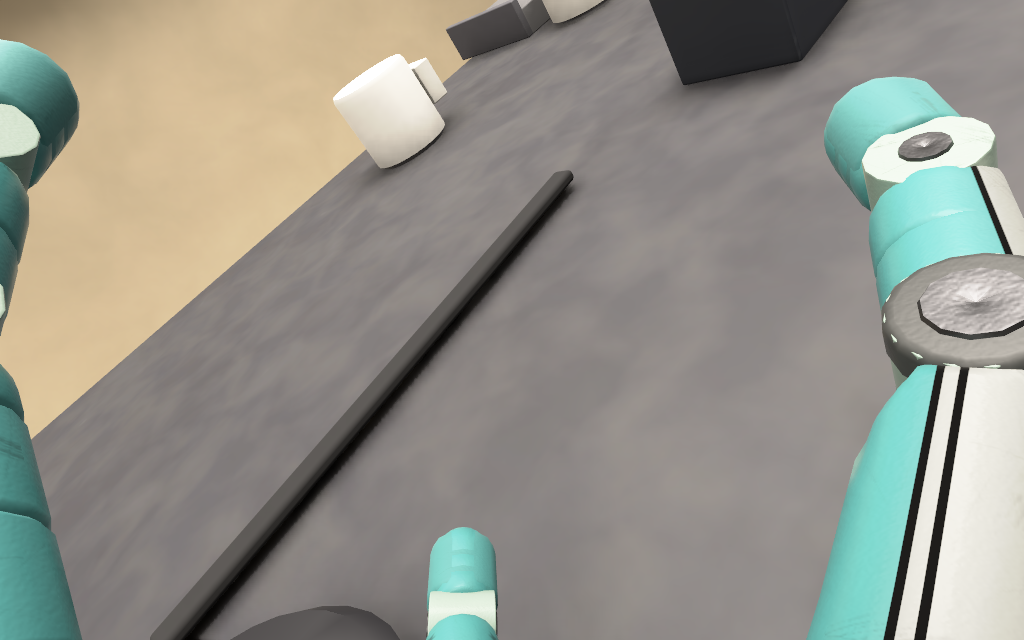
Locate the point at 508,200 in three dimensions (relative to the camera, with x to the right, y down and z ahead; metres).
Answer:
(-0.003, -0.089, 0.487)

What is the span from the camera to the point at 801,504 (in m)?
0.20

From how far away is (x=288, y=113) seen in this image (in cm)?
196.3

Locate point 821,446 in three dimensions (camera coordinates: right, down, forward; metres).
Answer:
(0.098, 0.040, 0.207)

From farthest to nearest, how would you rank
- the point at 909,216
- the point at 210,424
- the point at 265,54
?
the point at 265,54 → the point at 210,424 → the point at 909,216

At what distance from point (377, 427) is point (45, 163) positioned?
0.867 feet

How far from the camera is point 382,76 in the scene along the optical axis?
662mm

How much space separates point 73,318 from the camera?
1.67m

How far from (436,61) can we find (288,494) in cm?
219.3

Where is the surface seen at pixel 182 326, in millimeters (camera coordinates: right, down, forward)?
(-346, 7, 684)

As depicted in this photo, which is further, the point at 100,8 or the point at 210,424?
the point at 100,8

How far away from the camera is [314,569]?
0.29 meters

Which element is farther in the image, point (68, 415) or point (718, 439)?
point (68, 415)

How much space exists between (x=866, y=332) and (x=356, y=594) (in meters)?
0.22

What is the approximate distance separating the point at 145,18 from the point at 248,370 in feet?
5.38

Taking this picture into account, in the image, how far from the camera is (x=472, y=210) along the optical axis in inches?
20.04

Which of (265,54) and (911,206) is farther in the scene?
(265,54)

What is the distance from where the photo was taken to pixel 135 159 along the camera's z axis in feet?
5.64

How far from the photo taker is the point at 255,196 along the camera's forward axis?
192.5 centimetres

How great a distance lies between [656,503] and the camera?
0.731ft

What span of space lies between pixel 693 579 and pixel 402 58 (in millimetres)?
628

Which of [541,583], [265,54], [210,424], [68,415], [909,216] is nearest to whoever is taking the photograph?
[909,216]

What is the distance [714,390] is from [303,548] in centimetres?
19.9
